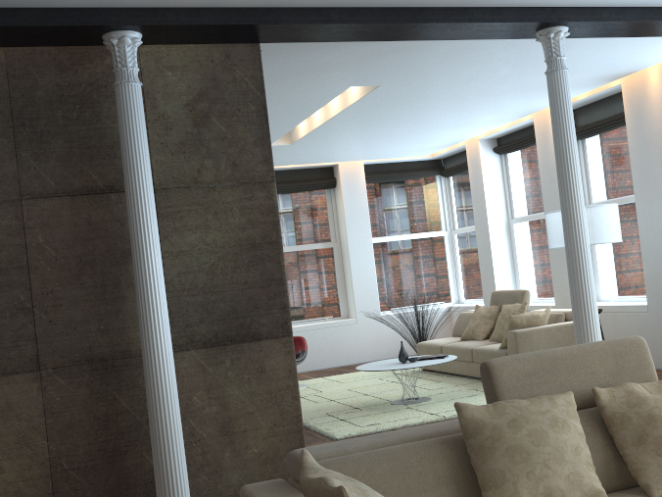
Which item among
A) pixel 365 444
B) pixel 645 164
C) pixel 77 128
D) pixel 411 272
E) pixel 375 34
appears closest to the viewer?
pixel 365 444

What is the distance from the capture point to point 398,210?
44.8ft

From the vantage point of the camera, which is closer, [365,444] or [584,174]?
[365,444]

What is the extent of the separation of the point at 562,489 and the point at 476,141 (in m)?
9.36

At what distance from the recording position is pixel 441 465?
10.5 ft

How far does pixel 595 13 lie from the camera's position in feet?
19.6

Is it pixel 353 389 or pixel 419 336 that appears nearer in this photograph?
pixel 353 389

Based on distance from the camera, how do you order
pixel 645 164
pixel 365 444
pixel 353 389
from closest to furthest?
pixel 365 444
pixel 645 164
pixel 353 389

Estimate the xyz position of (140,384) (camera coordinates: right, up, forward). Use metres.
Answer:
(-1.15, -0.83, 5.30)

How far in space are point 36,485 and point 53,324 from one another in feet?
3.05

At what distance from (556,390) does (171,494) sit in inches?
99.1

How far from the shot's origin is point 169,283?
539cm

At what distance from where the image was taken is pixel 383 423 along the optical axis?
7544mm

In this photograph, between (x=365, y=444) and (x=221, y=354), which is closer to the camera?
(x=365, y=444)

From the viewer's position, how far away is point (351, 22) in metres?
5.41

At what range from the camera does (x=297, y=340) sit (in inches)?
439

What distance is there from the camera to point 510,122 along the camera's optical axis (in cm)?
1074

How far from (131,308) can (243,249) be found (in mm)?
778

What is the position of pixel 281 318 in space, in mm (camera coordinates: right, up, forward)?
(-317, -447, 5594)

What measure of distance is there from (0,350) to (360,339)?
27.0 ft

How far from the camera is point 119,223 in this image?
5.32 metres

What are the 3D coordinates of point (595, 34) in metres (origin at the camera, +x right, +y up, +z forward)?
(1.95, 1.57, 6.35)

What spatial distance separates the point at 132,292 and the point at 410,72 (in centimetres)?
331
